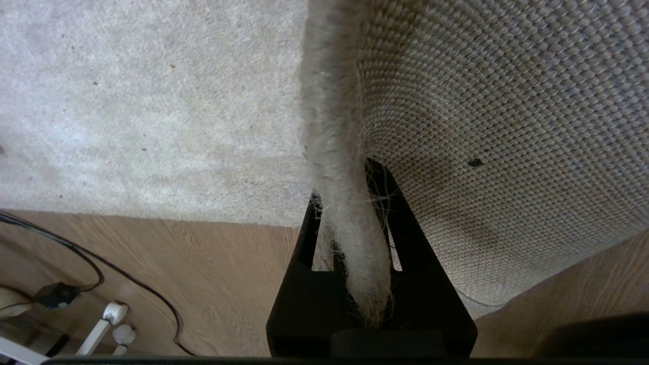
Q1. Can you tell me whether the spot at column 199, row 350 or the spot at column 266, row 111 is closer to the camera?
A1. The spot at column 266, row 111.

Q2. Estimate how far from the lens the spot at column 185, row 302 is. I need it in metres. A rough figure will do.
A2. Approx. 0.66 metres.

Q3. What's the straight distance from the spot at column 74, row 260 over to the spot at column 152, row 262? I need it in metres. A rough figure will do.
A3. Approx. 0.21 metres.

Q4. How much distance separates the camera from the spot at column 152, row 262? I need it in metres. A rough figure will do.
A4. Approx. 0.57 metres.

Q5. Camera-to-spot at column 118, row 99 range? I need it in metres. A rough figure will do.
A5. Approx. 0.33 metres.

